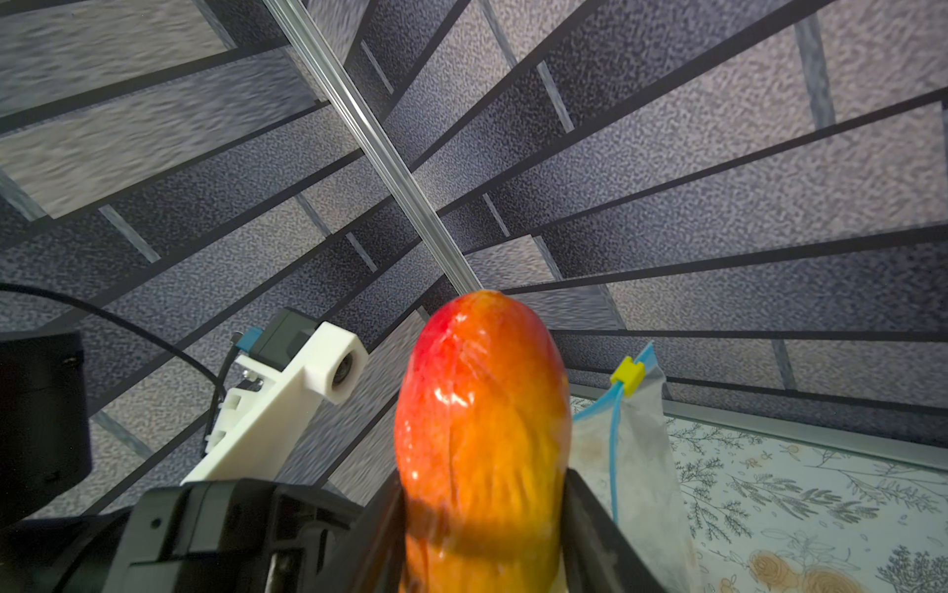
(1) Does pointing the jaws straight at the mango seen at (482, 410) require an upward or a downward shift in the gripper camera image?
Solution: Up.
